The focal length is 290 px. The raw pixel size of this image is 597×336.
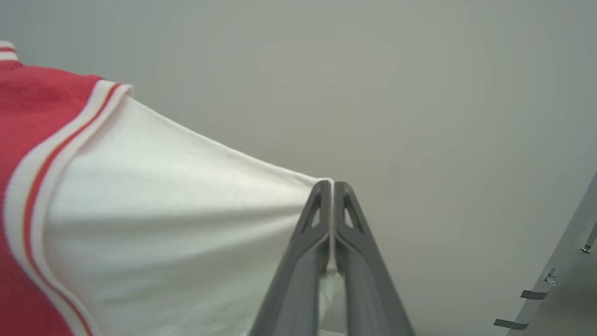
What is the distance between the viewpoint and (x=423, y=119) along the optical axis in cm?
44.7

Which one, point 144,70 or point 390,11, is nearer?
point 390,11

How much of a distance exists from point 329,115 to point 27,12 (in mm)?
623

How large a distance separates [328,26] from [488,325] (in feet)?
2.210

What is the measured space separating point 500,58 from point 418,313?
20.89 inches

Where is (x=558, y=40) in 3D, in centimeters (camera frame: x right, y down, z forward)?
(35.2, -17.3, 35.2)

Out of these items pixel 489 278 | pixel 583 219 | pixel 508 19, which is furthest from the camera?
pixel 489 278

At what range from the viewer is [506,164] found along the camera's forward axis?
0.438 m

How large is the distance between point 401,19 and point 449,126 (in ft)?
0.584

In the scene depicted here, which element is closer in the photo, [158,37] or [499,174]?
[499,174]

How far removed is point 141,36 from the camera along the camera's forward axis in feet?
1.719

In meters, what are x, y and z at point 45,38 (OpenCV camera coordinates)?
(-0.498, -0.255, 0.584)

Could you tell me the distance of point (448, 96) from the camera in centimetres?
42.2

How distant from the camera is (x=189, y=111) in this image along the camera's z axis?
56.4 cm

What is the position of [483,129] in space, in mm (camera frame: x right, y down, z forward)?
(289, -60, 426)

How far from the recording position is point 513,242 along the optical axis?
1.602 feet

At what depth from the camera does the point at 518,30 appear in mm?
362

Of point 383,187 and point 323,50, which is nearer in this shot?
point 323,50

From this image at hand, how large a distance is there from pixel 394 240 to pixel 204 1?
21.21 inches

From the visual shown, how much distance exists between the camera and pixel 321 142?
20.20 inches

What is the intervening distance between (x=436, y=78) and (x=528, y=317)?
1.733 feet

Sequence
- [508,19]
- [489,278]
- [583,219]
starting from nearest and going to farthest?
[508,19] < [583,219] < [489,278]

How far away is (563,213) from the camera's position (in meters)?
0.442
